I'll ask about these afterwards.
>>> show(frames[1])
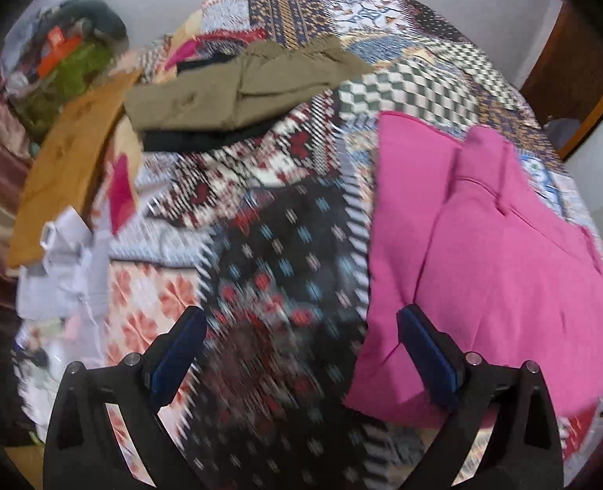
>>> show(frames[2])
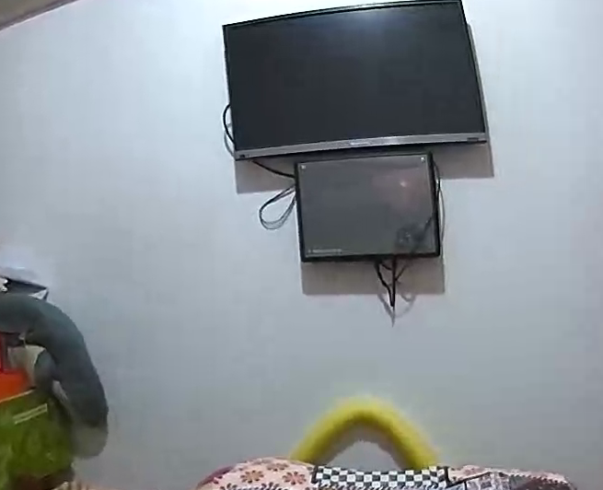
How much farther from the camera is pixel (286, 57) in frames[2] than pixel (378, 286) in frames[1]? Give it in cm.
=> 151.7
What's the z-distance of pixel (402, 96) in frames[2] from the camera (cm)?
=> 157.6
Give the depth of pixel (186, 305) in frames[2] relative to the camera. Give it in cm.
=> 175.8
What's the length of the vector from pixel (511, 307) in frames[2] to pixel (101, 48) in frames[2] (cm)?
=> 157.2
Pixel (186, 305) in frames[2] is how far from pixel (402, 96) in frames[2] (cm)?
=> 91.8
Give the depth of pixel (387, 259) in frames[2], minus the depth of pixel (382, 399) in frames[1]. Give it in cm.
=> 155.1
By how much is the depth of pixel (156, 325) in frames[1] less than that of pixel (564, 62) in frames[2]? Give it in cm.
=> 137.9
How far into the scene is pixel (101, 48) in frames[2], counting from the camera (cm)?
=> 184.5
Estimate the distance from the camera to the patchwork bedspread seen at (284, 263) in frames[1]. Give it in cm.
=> 14.6
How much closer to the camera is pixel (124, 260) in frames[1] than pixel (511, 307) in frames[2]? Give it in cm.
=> 138.1
